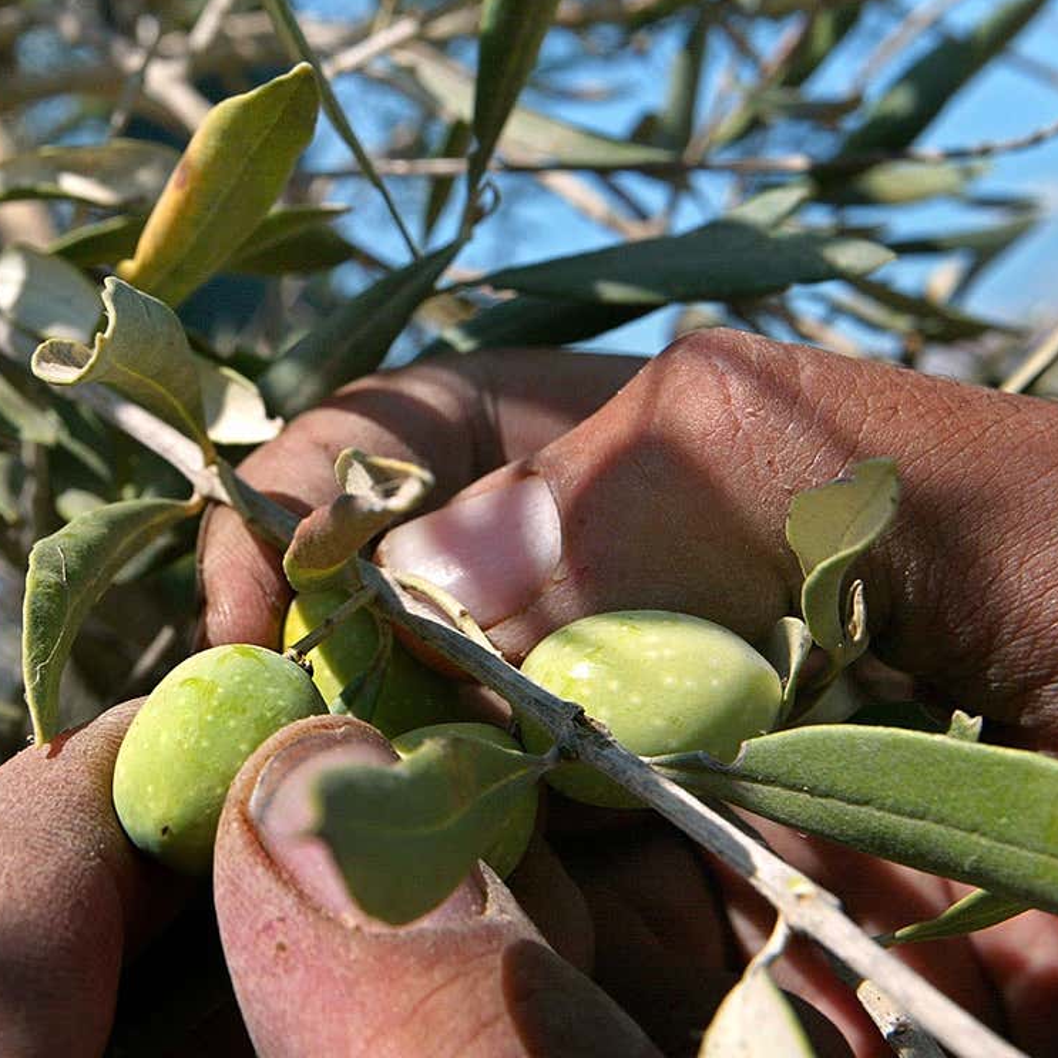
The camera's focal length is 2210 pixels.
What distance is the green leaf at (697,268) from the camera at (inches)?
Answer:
approx. 10.7 inches
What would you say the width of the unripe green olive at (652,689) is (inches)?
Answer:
approx. 0.7 inches
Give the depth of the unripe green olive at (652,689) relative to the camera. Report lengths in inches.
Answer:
approx. 8.1 inches
